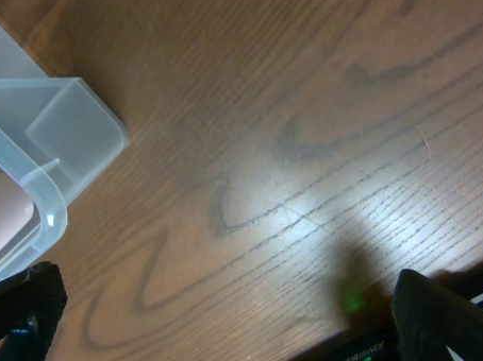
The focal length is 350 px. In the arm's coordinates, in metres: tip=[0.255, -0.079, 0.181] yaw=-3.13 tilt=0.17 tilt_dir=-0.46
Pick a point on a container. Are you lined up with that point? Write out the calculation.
Container: at (43, 129)
Where the gripper would land: (260, 129)
Offset right in the image ≈ -0.191 m
Offset up in the image ≈ -0.008 m
Image right, in the arm's axes = (cos(yaw), sin(yaw)) = (cos(-3.13), sin(-3.13)) = (-1.000, -0.012)
Image up, in the arm's axes = (-sin(yaw), cos(yaw)) = (0.012, -1.000)
Move = offset right * image right + offset up * image up = -0.191 * (-1.000, -0.012) + (-0.008) * (0.012, -1.000) = (0.191, 0.010) m
Goal = tip + move = (0.255, -0.079) + (0.191, 0.010) = (0.446, -0.069) m
Length of the move = sqrt(0.191^2 + 0.010^2) = 0.191 m
Lined up (within 0.02 m)? 0.191 >= 0.02, so no
